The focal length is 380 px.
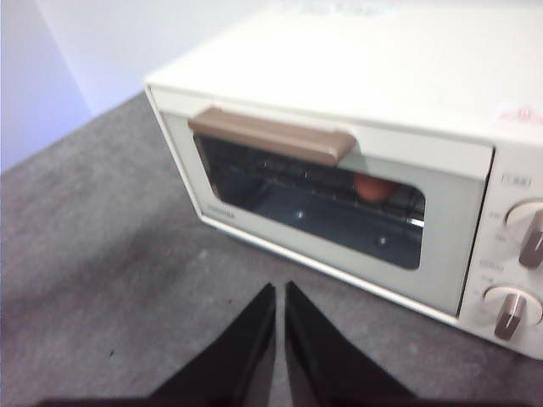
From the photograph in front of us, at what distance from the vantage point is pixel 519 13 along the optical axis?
0.322 m

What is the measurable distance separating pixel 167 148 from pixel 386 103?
49.5cm

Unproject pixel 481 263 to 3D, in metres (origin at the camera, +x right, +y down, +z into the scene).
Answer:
(0.137, 0.041, 0.259)

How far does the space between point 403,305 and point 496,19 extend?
262mm

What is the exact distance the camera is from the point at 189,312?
15.60 inches

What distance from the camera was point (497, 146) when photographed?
0.204 m

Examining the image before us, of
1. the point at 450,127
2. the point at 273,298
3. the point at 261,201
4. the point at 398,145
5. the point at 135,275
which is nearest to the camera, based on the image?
the point at 273,298

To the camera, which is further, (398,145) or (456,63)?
(456,63)

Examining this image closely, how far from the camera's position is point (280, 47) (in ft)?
1.181

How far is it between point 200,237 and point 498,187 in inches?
13.66

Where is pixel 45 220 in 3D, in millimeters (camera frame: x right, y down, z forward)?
(-341, 27, 563)

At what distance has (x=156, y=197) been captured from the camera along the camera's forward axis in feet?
1.838

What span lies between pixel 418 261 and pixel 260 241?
18.0 cm

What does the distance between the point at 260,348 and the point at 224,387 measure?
0.017 m

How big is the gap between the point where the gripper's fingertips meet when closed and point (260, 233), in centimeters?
29.7

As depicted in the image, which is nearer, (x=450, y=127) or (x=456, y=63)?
(x=450, y=127)

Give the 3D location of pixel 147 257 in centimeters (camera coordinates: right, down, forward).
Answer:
(-16.0, 6.7, 46.9)

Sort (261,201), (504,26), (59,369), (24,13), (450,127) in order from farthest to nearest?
(24,13)
(261,201)
(59,369)
(504,26)
(450,127)

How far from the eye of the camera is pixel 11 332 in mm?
414

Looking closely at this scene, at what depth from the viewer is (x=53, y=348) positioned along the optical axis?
0.390 meters

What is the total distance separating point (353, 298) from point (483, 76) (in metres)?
0.226

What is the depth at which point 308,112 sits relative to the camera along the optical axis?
265 mm

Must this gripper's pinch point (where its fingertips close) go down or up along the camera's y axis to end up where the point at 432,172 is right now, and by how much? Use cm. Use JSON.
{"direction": "up", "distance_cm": 4.8}

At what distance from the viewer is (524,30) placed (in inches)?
11.68

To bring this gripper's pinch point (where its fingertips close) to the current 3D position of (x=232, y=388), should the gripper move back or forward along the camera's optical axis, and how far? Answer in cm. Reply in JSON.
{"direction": "back", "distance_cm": 5.5}

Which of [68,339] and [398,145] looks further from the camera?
[68,339]

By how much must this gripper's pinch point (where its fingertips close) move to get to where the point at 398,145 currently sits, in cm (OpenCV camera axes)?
(7.4, -6.5, 11.7)
